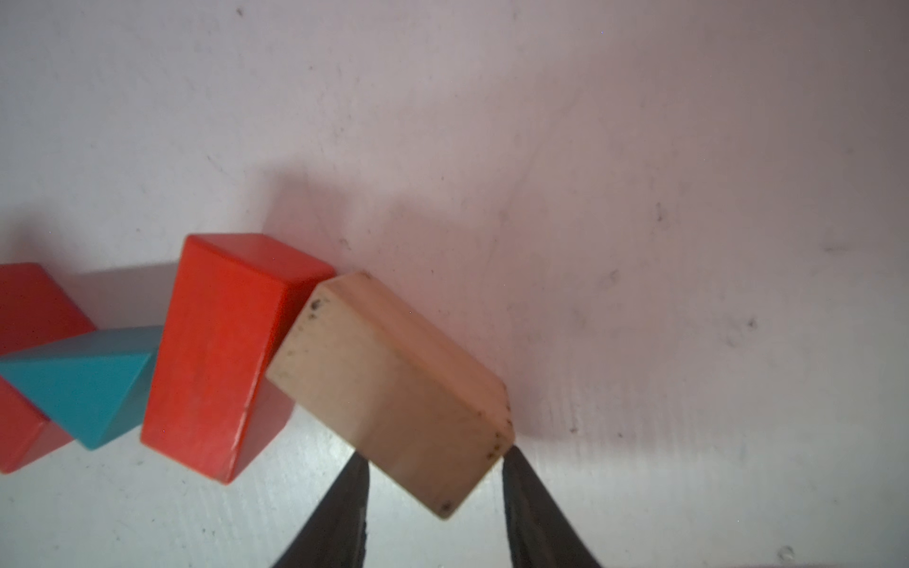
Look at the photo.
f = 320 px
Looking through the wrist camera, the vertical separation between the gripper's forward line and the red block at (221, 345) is 1.5 inches up.
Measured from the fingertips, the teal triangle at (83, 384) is 4.1 inches away.
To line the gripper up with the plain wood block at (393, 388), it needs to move 0.5 inches left.
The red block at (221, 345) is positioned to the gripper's left.
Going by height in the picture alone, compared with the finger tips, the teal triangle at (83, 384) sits higher.
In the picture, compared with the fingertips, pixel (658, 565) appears lower.
